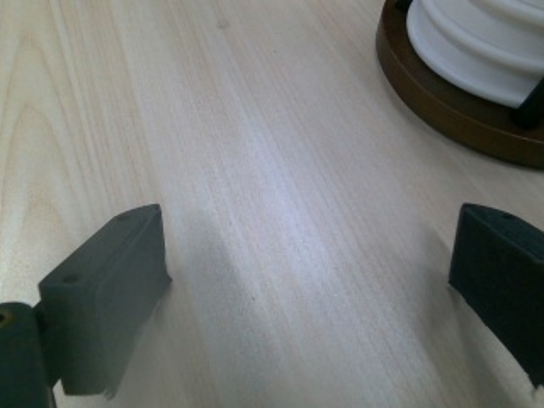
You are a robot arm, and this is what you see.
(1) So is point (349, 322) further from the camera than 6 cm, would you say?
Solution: Yep
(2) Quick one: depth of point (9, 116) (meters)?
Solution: Approximately 0.132 m
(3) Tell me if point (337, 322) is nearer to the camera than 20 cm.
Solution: Yep
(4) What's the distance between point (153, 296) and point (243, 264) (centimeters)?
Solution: Approximately 2.7 cm
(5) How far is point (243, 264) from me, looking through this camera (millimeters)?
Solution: Approximately 103 mm
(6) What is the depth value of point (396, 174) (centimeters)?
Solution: Approximately 11.6 cm
